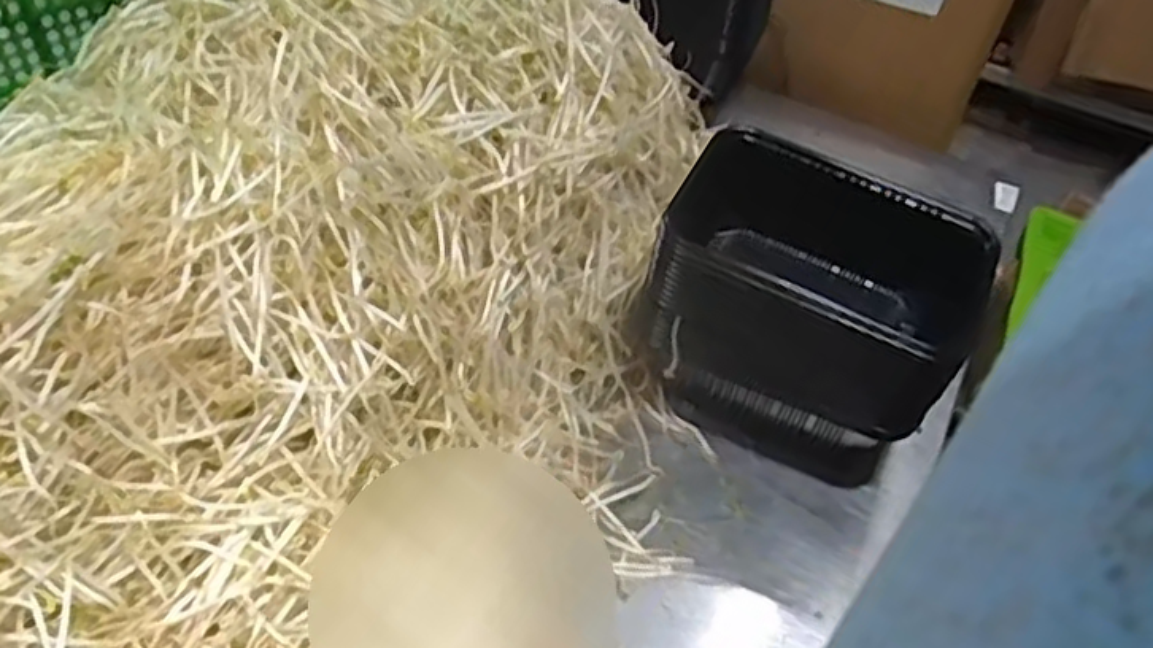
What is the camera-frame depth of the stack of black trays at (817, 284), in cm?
59.4
